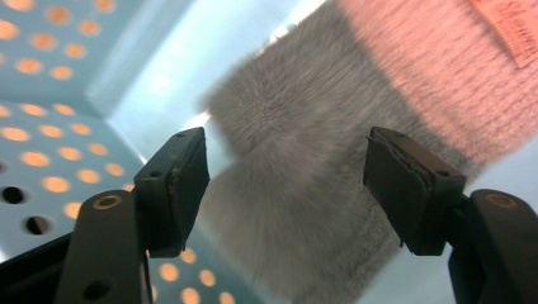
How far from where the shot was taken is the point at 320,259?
14.5cm

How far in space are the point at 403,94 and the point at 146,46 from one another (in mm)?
139

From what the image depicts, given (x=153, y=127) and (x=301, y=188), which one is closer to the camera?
(x=301, y=188)

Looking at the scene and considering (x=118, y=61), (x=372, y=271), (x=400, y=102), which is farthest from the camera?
(x=118, y=61)

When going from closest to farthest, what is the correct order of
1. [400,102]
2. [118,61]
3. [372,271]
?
[400,102] → [372,271] → [118,61]

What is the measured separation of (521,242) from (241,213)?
12.1cm

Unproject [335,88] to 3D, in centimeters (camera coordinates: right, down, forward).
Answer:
(3.0, -2.8, 12.3)

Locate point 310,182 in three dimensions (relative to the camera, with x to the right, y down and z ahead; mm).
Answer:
(20, 15, 137)

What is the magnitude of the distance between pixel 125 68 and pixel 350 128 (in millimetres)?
132

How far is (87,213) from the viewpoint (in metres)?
0.065

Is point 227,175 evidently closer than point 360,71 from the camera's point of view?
No

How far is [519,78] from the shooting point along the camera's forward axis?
11.6 centimetres

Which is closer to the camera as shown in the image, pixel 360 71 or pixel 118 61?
pixel 360 71

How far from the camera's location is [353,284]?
143 mm

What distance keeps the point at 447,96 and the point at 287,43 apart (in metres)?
0.078

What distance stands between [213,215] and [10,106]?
0.111 metres

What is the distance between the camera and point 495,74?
11.8 centimetres

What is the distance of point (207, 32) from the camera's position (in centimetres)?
14.8

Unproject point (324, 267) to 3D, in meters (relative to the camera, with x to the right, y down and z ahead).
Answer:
(0.029, 0.061, 0.144)

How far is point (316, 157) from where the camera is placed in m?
0.126

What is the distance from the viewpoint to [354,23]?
0.130 meters

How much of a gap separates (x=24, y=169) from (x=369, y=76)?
0.503 feet

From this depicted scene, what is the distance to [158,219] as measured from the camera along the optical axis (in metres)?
0.072
